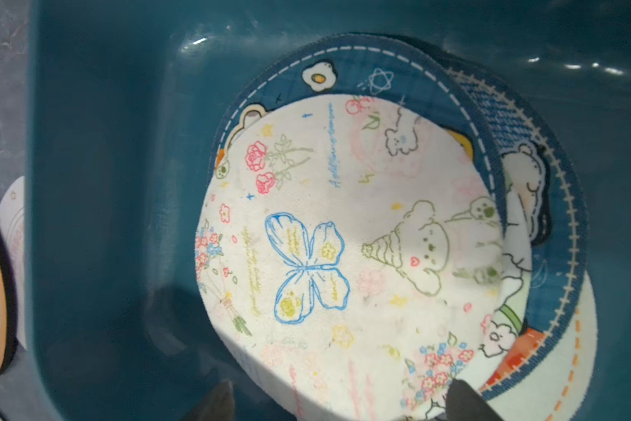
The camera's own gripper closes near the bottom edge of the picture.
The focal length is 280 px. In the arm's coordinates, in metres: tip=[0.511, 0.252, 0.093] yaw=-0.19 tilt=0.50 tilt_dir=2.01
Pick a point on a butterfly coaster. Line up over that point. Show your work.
Butterfly coaster: pixel (326, 257)
Going straight down, the gripper lands at: (372, 335)
Offset right in the picture ~ -0.027 m
Offset up in the picture ~ 0.040 m
Picture right, in the arm's axes = (cos(yaw), sin(yaw)) = (cos(-0.19), sin(-0.19)) = (0.982, -0.189)
Picture up, in the arm's axes = (-sin(yaw), cos(yaw)) = (0.189, 0.982)
Move = offset right * picture right + offset up * picture up = -0.027 * (0.982, -0.189) + 0.040 * (0.189, 0.982) = (-0.019, 0.044) m
Target = tip + move = (0.511, 0.252) + (-0.019, 0.044) = (0.492, 0.296) m
Distance to move = sqrt((-0.019)**2 + 0.044**2) = 0.048 m
Already lined up (within 0.02 m)? 0.048 >= 0.02, so no
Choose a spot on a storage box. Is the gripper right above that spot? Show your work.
Storage box: pixel (91, 214)
Going straight down, the gripper lands at: (372, 335)
Offset right in the picture ~ -0.163 m
Offset up in the picture ~ 0.061 m
Picture right, in the arm's axes = (cos(yaw), sin(yaw)) = (cos(-0.19), sin(-0.19)) = (0.982, -0.189)
Picture up, in the arm's axes = (-sin(yaw), cos(yaw)) = (0.189, 0.982)
Move = offset right * picture right + offset up * picture up = -0.163 * (0.982, -0.189) + 0.061 * (0.189, 0.982) = (-0.149, 0.091) m
Target = tip + move = (0.511, 0.252) + (-0.149, 0.091) = (0.362, 0.343) m
Distance to move = sqrt((-0.149)**2 + 0.091**2) = 0.175 m
Lined up (within 0.02 m)? 0.175 >= 0.02, so no
